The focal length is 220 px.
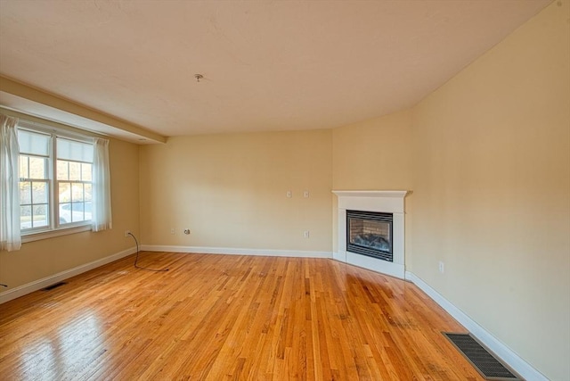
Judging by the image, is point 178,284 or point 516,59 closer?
point 516,59

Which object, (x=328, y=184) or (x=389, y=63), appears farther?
(x=328, y=184)

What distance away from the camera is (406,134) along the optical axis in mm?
3279

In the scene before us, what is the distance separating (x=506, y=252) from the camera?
175 cm

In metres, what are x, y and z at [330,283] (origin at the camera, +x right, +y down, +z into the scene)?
(0.67, 1.35, 3.19)

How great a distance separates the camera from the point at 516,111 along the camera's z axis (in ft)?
5.44

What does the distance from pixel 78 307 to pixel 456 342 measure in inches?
156

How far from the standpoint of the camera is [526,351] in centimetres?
158

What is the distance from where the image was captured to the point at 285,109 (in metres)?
3.19

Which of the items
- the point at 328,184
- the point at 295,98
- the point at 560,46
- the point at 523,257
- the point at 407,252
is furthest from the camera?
the point at 328,184

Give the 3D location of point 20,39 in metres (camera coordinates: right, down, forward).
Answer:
(-2.01, -1.14, 1.67)

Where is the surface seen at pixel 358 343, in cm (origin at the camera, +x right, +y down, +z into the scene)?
(65, 135, 193)

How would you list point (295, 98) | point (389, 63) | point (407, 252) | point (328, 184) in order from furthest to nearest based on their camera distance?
point (328, 184), point (407, 252), point (295, 98), point (389, 63)

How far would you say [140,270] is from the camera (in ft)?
12.2

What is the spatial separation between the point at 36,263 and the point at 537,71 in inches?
222

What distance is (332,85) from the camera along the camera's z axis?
245 cm

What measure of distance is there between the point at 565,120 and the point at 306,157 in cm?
329

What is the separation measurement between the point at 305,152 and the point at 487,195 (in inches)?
115

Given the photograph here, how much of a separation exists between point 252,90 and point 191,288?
8.91ft

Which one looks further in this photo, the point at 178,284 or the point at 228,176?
the point at 228,176

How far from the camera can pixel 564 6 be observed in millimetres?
1332

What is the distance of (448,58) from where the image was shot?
77.7 inches

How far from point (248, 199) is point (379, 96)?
9.81ft
